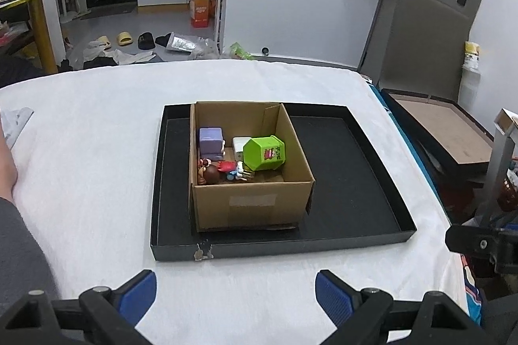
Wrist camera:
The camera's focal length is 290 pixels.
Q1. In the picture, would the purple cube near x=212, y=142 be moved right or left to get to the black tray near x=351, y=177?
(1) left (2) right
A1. (2)

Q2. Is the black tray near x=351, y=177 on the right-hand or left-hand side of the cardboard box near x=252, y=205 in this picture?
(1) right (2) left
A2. (1)

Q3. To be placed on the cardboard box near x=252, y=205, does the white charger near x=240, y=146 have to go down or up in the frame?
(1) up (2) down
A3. (2)

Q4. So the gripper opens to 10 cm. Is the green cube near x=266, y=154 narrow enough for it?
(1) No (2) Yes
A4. (2)

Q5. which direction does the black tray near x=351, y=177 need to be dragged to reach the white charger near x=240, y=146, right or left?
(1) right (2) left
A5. (2)

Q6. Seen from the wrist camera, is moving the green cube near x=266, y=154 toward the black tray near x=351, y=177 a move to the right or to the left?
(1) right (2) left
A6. (1)

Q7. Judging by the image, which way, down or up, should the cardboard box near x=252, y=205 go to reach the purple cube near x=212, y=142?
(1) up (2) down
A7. (1)

